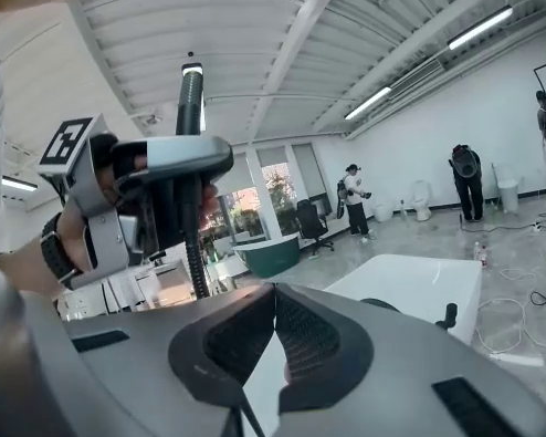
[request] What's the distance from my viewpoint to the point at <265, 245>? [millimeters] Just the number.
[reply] 3075
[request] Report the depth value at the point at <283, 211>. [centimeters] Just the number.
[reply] 401.5
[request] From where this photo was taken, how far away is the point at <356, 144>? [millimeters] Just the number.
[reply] 4471
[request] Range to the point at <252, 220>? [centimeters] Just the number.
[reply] 381.7
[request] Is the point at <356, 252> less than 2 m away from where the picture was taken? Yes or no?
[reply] No
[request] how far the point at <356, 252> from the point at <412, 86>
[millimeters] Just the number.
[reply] 3450
